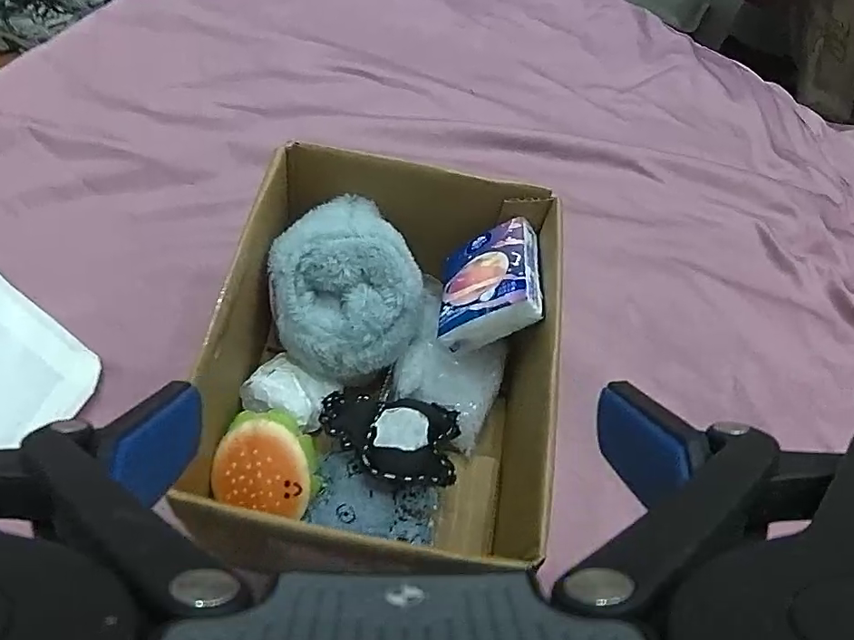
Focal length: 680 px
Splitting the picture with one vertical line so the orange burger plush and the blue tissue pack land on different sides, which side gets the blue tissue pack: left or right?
Right
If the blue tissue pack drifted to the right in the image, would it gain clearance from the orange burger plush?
Yes
